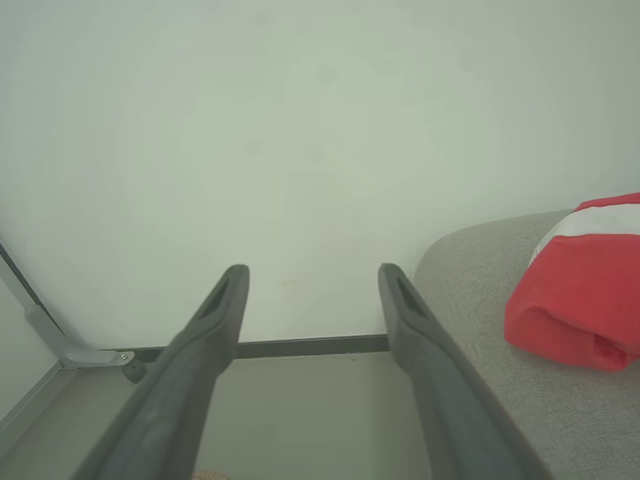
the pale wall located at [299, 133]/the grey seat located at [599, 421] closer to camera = The grey seat
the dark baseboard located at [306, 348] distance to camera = 74.0 centimeters
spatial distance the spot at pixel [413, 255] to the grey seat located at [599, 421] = 40.0 centimeters
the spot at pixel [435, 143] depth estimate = 49.1 centimeters
